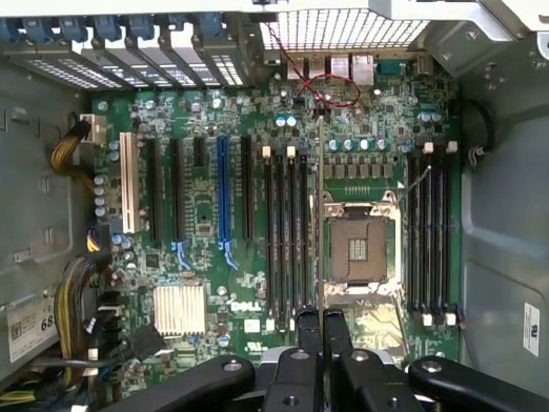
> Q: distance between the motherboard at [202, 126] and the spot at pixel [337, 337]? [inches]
About 10.7 inches.
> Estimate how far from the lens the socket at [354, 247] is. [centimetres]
About 36.2 centimetres.
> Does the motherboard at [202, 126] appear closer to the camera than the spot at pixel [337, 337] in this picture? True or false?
False.
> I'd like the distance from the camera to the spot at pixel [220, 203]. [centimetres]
About 36.2 centimetres.
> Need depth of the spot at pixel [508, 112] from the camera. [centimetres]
About 27.6 centimetres.
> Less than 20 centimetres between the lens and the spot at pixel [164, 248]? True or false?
False.
